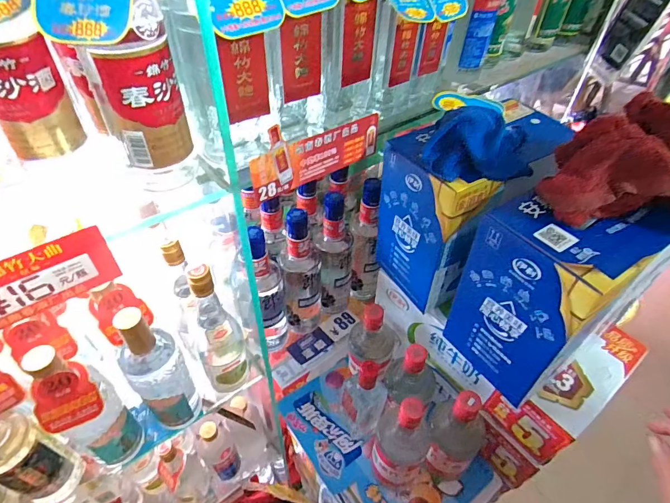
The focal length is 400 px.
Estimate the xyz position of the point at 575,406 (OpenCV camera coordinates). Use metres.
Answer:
(0.301, 0.193, 0.499)

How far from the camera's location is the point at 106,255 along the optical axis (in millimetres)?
360

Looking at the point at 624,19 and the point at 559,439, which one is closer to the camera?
the point at 559,439

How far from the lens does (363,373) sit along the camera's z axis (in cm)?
57.3

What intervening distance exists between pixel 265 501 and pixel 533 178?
1003mm

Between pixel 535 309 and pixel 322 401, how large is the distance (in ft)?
1.429

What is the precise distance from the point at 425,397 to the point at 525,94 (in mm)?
2347

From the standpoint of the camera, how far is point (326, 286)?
70.8cm

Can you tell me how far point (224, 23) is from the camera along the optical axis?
1.022 ft

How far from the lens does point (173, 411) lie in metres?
0.565

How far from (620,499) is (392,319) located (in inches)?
29.53

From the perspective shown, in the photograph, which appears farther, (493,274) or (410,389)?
(410,389)

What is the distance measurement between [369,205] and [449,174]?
8.45 inches

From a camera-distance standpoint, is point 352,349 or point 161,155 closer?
point 161,155

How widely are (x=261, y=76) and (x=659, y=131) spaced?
382 millimetres

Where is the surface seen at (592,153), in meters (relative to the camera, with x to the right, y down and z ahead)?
(0.245, -0.093, 0.380)

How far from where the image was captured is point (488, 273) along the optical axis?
1.432ft

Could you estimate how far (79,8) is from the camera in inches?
10.85

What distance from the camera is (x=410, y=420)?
0.496 meters

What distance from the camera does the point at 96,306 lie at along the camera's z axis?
49.8 centimetres

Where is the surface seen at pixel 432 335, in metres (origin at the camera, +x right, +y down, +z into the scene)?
(0.151, 0.130, 0.617)

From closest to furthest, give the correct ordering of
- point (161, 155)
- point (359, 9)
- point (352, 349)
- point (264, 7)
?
point (264, 7) < point (161, 155) < point (359, 9) < point (352, 349)

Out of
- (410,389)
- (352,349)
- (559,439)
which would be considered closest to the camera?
(559,439)
